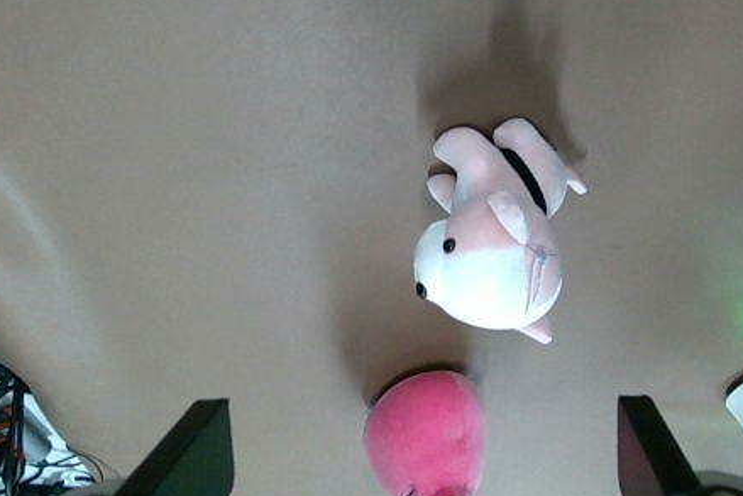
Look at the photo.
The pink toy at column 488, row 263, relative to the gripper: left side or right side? Confirmed: right.
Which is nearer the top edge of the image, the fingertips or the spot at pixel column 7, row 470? The fingertips are closer to the top edge than the spot at pixel column 7, row 470.
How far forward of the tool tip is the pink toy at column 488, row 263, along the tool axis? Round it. 31 cm in the pointing direction.
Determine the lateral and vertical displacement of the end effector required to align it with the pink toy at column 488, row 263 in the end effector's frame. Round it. Move 3 cm to the right and 5 cm down.
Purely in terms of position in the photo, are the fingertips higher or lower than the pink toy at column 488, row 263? The fingertips are lower in the photo.
